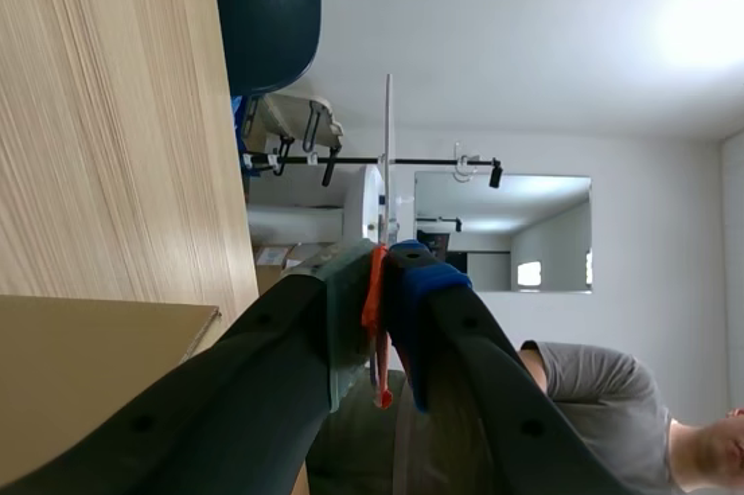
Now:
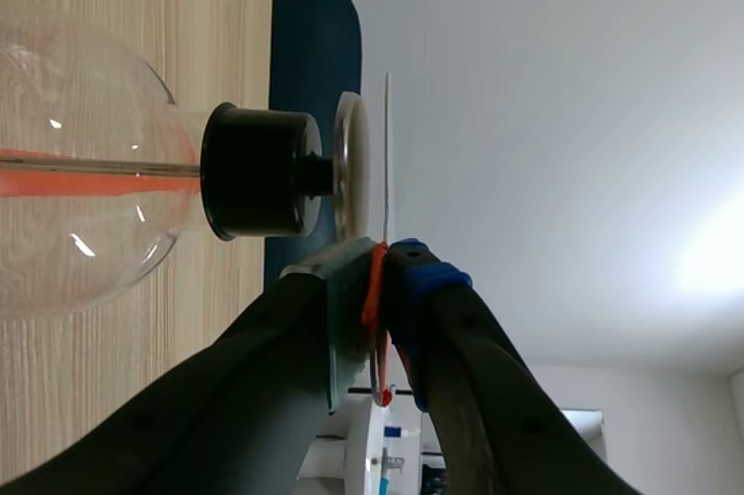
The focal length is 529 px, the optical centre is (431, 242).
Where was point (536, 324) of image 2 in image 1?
[531, 89]
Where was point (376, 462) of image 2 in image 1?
[372, 227]
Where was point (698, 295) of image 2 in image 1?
[707, 54]
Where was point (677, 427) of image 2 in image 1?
[662, 190]
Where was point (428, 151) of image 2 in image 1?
out of view
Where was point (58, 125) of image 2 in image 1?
out of view
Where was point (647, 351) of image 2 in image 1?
[643, 117]
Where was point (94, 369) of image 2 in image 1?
[7, 112]
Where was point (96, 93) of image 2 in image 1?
out of view
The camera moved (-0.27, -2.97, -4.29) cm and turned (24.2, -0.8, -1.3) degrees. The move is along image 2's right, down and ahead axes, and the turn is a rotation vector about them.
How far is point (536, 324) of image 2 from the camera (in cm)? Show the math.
Match in image 1: (531, 89)
Lens distortion: small
With the camera's turn undone = (531, 89) rotated by (-24.2, 0.8, 1.3) degrees = (537, 319)
Shift in y = 319 − 324 = -5 px, too small to triangulate
Depth by eye ≈ 218.6 cm
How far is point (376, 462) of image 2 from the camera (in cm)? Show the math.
Match in image 1: (372, 227)
Lens distortion: small
With the camera's turn undone = (372, 227) rotated by (-24.2, 0.8, 1.3) degrees = (373, 460)
Shift in x = 373 − 376 = -3 px, too small to triangulate
Depth by eye ≈ 223.0 cm
